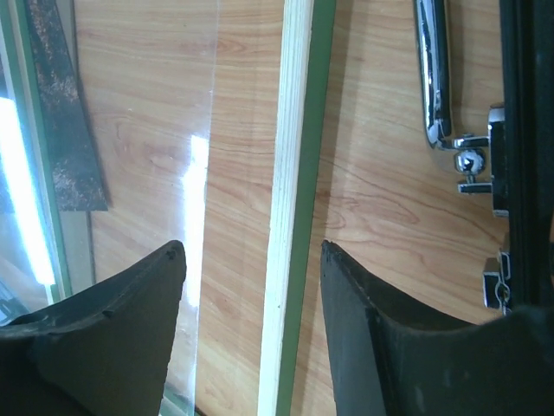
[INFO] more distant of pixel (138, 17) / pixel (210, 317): pixel (210, 317)
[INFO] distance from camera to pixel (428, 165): 16.2 centimetres
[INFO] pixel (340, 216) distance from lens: 19.6 centimetres
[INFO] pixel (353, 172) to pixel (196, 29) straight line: 13.1 centimetres
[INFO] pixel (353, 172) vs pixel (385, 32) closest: pixel (385, 32)
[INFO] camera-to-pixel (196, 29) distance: 22.2 centimetres
